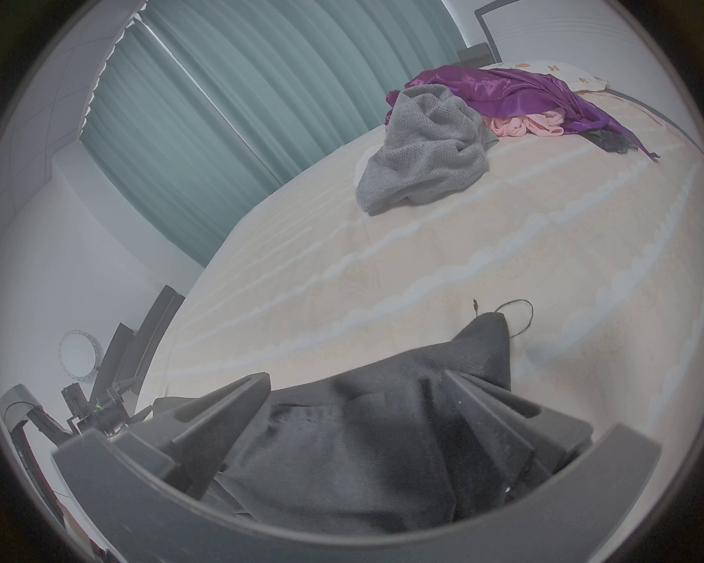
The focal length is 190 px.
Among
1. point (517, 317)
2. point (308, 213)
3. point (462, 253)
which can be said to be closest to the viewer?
point (517, 317)

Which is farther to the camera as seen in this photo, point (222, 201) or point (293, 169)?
point (222, 201)

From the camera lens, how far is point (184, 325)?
0.462 meters

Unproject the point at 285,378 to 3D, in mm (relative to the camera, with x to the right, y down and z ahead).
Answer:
(-62, 91, 160)

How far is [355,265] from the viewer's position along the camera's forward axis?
20.3cm

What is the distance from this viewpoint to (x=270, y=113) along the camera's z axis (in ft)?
3.195

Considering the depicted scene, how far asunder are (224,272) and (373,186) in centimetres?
49.9

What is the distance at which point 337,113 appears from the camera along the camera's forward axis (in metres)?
1.005

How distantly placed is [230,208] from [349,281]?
1.938m

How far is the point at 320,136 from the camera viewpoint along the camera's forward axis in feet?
3.669

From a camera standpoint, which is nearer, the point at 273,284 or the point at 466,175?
the point at 466,175

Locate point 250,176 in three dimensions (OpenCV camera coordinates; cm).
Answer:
(-84.7, -87.5, 134.9)

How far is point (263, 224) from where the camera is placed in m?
0.581

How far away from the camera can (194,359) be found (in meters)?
0.286

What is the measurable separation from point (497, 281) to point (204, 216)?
233.5 cm

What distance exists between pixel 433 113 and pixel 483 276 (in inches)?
7.70

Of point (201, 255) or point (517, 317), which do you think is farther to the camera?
point (201, 255)

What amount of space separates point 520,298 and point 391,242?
0.129 meters

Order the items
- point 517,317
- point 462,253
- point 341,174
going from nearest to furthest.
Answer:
point 517,317 < point 462,253 < point 341,174

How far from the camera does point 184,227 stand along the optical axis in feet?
5.531

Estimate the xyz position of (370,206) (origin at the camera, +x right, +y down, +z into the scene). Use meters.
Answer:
(0.024, -0.095, 0.231)

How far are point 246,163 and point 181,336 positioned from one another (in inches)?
56.73

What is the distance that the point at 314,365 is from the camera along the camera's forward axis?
153 mm
